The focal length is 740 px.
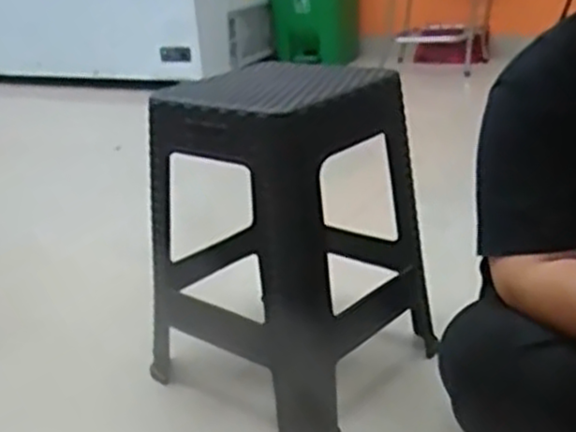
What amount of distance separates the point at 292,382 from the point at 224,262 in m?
0.351

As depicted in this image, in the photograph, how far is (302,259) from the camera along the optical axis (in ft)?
3.550

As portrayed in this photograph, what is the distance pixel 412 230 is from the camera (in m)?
1.175

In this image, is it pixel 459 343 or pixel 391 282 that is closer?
pixel 459 343

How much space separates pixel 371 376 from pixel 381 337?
79 mm

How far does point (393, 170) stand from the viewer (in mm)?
1132

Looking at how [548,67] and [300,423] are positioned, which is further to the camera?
[300,423]

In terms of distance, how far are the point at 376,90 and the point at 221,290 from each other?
0.510 metres

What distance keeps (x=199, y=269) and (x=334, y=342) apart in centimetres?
34.7

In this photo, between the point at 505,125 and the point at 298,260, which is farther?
the point at 298,260

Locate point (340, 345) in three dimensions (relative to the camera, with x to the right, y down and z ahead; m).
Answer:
(0.073, 0.181, 1.037)

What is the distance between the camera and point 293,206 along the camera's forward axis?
1.054 m

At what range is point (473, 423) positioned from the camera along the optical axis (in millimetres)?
817

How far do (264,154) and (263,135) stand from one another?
0.039 m

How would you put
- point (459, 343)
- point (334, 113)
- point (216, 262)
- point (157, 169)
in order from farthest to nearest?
point (216, 262), point (157, 169), point (334, 113), point (459, 343)

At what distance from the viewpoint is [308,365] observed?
1025 mm

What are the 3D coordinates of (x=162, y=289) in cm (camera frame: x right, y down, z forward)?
(-19.5, 11.3, 113.9)

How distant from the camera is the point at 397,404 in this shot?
1.126m

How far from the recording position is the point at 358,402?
114.8cm

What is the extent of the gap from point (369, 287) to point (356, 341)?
3.53 inches

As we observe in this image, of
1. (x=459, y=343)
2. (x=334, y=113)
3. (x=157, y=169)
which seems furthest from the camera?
(x=157, y=169)

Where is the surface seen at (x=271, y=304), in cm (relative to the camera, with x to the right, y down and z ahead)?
(-2.4, 12.6, 106.0)

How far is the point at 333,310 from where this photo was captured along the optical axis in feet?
3.394
